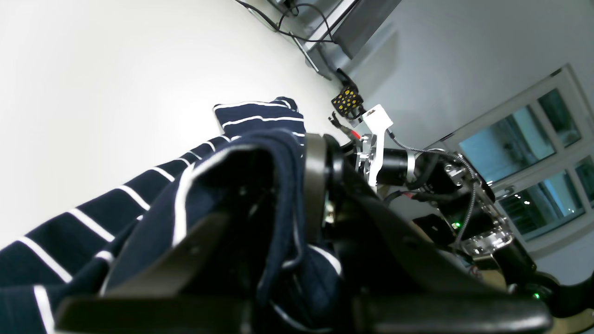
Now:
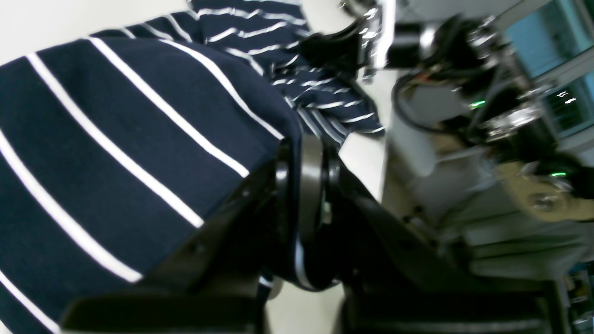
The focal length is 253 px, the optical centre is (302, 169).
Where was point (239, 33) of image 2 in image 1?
hidden
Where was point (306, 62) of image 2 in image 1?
hidden
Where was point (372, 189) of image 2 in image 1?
hidden
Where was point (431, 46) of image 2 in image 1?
[414, 171]
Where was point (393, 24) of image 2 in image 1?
[382, 150]
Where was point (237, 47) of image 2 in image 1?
hidden
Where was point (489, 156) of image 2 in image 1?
[479, 268]
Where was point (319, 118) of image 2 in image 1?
hidden
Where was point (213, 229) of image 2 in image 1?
on the gripper
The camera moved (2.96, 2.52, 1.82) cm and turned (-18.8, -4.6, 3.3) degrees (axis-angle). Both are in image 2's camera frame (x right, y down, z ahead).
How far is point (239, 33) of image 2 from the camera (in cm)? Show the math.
In image 1: hidden, so can't triangulate
Depth: about 24.6 cm
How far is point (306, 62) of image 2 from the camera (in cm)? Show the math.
In image 1: hidden, so can't triangulate
Depth: about 32.7 cm
